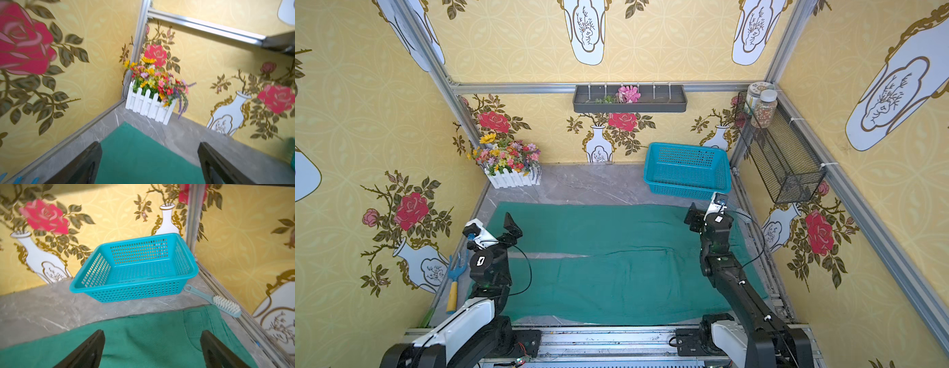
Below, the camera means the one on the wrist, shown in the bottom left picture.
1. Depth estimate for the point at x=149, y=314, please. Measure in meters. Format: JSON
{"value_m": 0.304}
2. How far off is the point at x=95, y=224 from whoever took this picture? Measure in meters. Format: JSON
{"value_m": 0.414}
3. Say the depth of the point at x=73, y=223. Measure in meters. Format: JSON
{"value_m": 0.395}
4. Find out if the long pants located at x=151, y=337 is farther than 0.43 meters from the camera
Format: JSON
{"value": false}
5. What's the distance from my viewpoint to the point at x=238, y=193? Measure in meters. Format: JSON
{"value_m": 0.262}
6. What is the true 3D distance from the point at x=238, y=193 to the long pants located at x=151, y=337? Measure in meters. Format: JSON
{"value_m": 0.405}
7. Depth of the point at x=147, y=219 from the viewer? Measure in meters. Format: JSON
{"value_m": 0.446}
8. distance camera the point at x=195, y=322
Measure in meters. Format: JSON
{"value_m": 0.275}
